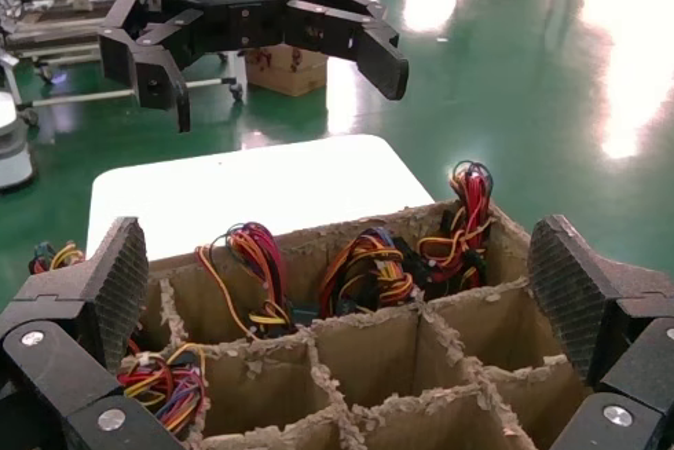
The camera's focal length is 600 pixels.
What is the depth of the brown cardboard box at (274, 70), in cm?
303.0
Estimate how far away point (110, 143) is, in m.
2.712
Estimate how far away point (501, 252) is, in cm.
49.7
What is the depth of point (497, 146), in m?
2.557
